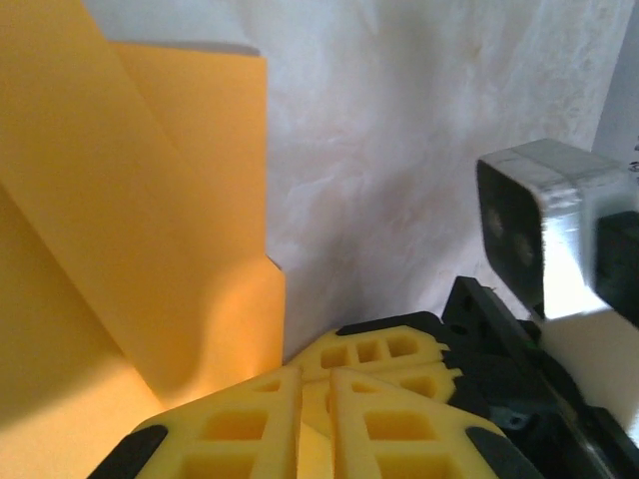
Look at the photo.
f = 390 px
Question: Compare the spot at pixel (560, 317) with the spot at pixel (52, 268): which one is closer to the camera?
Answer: Closer: the spot at pixel (52, 268)

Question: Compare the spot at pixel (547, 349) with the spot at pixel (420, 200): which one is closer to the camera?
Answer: Closer: the spot at pixel (547, 349)

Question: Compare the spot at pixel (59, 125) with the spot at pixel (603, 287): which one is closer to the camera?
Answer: Closer: the spot at pixel (59, 125)

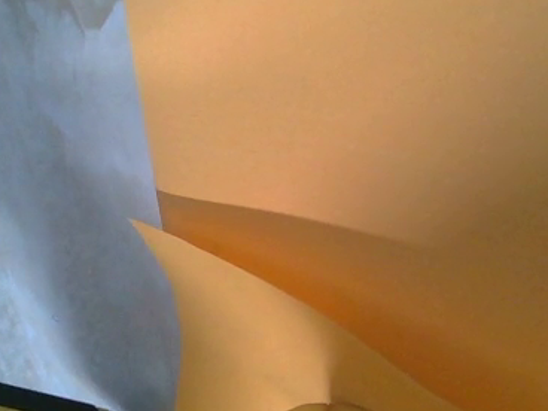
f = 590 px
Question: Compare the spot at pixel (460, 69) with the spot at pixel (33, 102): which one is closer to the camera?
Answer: Closer: the spot at pixel (460, 69)

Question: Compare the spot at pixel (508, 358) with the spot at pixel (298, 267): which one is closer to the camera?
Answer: Closer: the spot at pixel (508, 358)

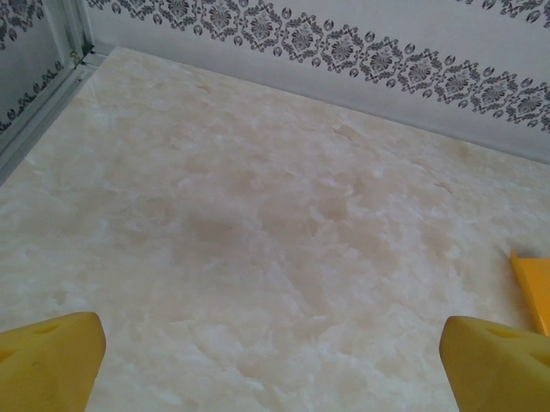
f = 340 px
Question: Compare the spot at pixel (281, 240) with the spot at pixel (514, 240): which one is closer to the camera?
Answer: Closer: the spot at pixel (281, 240)

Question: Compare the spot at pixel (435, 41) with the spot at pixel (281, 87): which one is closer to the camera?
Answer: Closer: the spot at pixel (435, 41)

